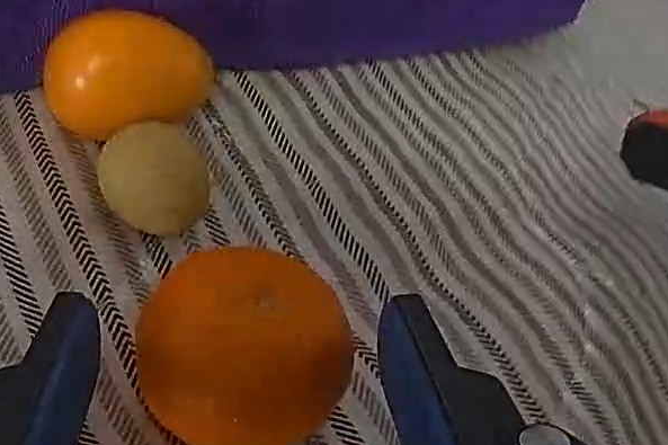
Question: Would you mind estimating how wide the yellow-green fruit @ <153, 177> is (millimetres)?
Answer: Looks like 24 millimetres.

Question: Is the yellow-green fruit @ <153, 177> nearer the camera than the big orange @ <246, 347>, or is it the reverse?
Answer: The nearer one is the big orange.

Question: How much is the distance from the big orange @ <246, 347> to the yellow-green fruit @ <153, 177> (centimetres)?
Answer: Around 4.7 centimetres, point to point.

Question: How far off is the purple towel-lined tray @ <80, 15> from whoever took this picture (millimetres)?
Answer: Looks like 162 millimetres.

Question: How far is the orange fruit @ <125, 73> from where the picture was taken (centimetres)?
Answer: 15.3 centimetres.

